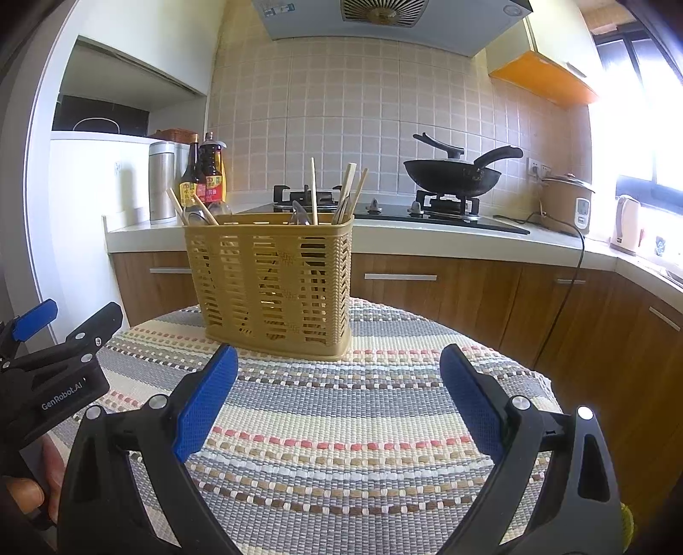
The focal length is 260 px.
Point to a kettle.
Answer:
[626, 224]

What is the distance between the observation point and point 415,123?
90.7cm

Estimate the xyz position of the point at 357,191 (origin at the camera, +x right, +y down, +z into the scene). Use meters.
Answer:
(0.017, -0.087, 0.252)

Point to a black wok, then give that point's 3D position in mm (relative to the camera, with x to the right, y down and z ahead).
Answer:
(453, 173), at (300, -279, 619)

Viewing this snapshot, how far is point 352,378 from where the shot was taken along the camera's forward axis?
251mm

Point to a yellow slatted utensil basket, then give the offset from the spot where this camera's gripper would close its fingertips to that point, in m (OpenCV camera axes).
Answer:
(273, 286), offset (-0.067, -0.028, 0.125)

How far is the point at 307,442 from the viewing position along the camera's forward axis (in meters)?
0.179

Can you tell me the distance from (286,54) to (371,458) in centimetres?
126.9

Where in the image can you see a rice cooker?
(568,203)

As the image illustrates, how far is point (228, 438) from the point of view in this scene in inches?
6.82

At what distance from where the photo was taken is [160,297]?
1.700ft

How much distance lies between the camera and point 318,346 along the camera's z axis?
0.274 metres

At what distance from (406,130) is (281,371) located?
3.310 ft

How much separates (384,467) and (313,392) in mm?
101

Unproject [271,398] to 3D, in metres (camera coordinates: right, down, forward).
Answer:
(-0.065, 0.112, 0.223)

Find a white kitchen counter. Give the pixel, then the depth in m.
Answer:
[427,239], 0.462 m

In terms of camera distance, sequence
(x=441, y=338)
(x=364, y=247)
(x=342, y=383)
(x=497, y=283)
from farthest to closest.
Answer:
(x=497, y=283)
(x=364, y=247)
(x=441, y=338)
(x=342, y=383)

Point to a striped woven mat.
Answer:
[342,427]

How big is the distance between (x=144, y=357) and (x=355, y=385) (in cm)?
26.0

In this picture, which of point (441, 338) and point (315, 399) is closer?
point (315, 399)

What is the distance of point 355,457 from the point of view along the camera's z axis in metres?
0.165

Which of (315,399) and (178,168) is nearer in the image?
(315,399)

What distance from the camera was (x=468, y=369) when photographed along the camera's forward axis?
0.088 meters
